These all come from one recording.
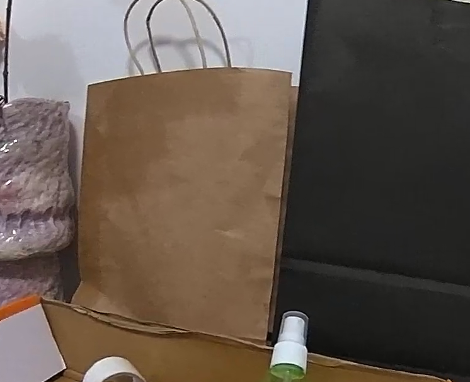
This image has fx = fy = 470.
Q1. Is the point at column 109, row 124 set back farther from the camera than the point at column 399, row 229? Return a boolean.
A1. True

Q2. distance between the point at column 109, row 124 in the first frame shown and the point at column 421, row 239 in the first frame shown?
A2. About 29.3 centimetres.

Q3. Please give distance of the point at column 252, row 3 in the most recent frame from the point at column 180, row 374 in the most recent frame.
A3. About 33.8 centimetres.

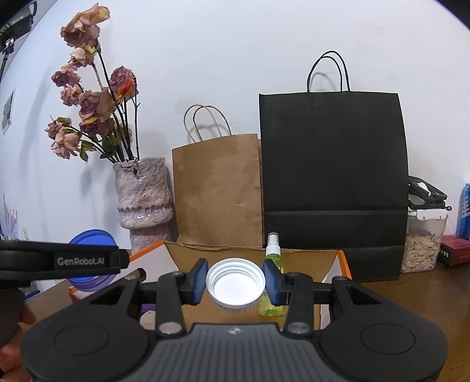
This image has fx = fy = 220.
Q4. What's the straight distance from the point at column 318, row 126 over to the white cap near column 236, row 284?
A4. About 29.5 centimetres.

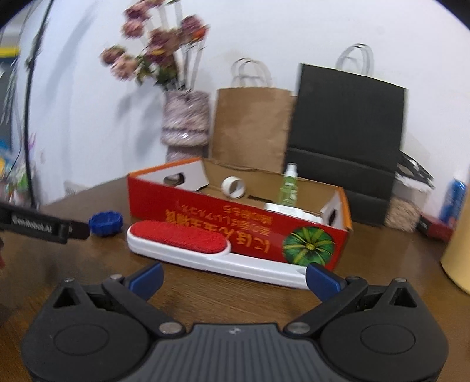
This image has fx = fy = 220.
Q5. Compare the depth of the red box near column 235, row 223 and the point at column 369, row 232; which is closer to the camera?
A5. The red box near column 235, row 223.

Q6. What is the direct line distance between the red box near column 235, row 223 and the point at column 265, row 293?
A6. About 9.2 centimetres.

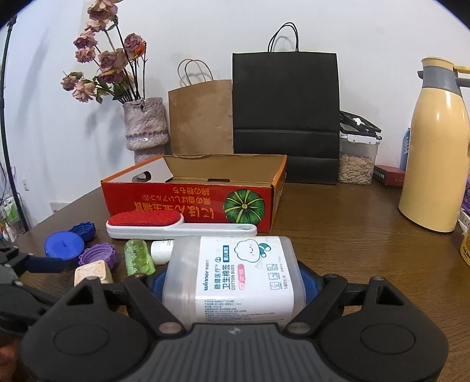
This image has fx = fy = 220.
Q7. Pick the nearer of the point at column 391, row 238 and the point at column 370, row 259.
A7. The point at column 370, row 259.

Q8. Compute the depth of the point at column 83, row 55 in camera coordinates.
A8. About 41.0 centimetres.

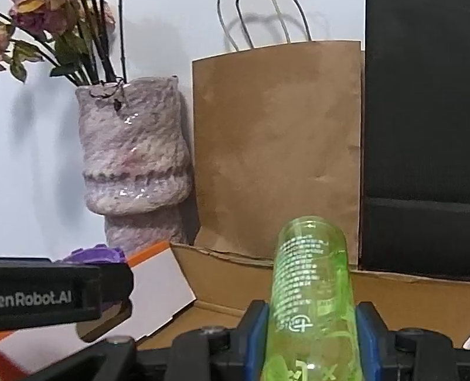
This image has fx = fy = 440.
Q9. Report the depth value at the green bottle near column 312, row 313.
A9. About 12.7 centimetres.

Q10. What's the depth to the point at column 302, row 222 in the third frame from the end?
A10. About 23.0 centimetres.

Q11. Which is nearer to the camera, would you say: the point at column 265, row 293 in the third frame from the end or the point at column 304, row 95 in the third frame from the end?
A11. The point at column 265, row 293 in the third frame from the end.

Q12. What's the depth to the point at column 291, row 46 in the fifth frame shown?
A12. About 41.7 centimetres.

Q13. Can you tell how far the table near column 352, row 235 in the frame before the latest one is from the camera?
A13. About 29.2 centimetres.

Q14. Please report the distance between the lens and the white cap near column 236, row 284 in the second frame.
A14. About 12.4 centimetres.

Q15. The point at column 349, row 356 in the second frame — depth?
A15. About 4.0 centimetres.

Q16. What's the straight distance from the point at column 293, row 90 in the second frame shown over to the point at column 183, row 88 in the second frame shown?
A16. About 26.6 centimetres.

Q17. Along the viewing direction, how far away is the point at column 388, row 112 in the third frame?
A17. About 34.1 centimetres.

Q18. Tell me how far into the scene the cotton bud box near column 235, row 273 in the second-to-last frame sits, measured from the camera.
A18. About 11.6 centimetres.

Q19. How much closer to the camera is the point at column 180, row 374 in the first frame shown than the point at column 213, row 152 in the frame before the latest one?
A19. 24.5 centimetres.

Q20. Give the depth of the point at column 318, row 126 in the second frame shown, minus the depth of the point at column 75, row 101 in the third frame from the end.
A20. -46.2 centimetres.

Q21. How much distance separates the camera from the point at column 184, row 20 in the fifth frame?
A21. About 53.2 centimetres.

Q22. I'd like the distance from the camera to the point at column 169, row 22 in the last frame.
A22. About 54.2 centimetres.

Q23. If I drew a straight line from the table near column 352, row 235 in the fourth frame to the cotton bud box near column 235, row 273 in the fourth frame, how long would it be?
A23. About 24.8 centimetres.

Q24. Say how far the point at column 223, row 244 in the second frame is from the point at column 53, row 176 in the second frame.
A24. About 87.3 centimetres.

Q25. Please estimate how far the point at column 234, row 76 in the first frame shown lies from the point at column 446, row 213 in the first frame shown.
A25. About 19.6 centimetres.

